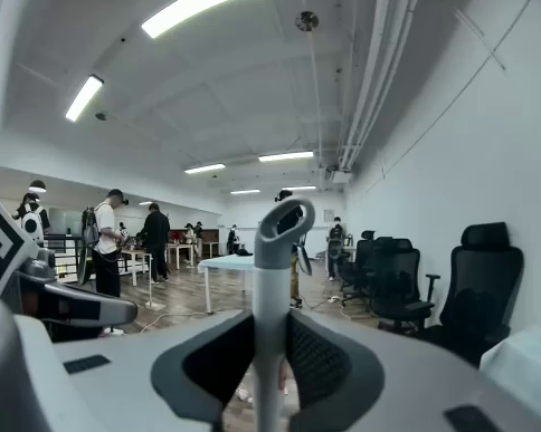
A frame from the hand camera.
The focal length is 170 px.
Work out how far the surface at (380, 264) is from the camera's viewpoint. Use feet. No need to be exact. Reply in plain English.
About 5 ft.

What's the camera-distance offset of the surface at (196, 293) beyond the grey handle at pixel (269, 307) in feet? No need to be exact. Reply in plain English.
I'd say 9 ft.

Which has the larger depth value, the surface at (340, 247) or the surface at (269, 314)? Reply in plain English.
I'd go with the surface at (340, 247).

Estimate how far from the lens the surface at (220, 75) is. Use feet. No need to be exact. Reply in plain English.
It's 8 ft away.

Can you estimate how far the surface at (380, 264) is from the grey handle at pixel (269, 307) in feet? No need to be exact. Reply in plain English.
Roughly 7 ft in a straight line.

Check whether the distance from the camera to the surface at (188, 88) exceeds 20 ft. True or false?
False.

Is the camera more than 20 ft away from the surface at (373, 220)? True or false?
False.

